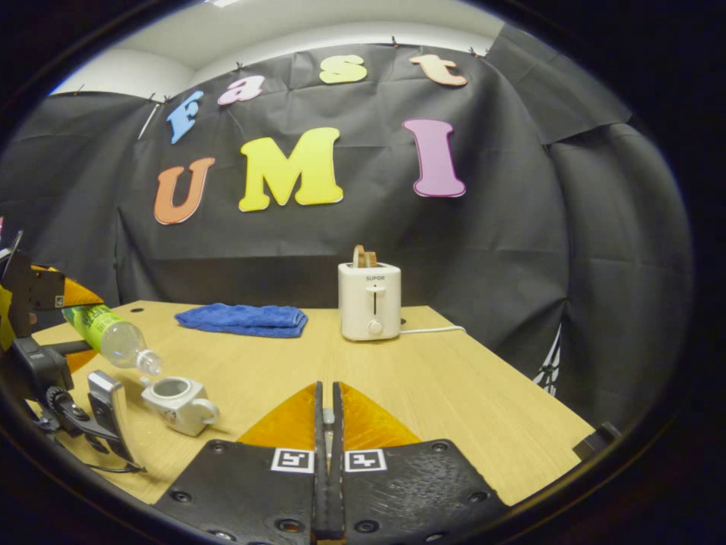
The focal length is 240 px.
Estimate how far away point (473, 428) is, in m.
0.180
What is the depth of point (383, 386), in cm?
30.5
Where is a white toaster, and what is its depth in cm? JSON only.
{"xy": [370, 284], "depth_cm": 46.7}
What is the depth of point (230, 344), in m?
0.462
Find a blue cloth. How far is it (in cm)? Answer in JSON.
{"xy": [269, 320], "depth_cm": 55.6}
